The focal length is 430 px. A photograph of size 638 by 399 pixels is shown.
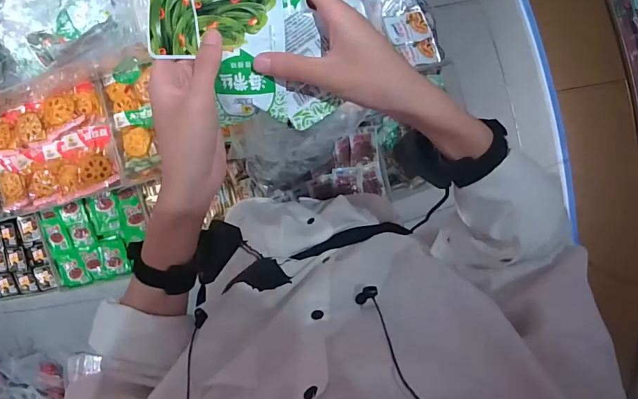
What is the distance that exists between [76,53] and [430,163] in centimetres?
54.4

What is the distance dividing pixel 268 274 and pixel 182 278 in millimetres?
109

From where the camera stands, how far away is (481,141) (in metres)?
0.331

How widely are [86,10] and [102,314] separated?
18.11 inches

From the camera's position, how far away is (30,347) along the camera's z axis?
1.516 meters

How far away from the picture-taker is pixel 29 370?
141.4cm

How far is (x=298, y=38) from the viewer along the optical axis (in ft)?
1.063

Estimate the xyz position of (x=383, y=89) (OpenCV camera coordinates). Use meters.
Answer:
(0.050, -0.079, 0.305)

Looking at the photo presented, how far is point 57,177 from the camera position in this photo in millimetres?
688

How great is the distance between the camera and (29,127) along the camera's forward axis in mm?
649

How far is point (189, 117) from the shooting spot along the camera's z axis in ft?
0.997

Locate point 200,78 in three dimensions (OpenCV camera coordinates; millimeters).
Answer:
(-87, -91, 303)

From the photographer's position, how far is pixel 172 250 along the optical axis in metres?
0.347

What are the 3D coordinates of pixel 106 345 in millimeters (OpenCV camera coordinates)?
(-199, 151, 366)

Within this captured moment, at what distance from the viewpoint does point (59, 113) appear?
66.0 centimetres

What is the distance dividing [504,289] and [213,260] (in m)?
0.280
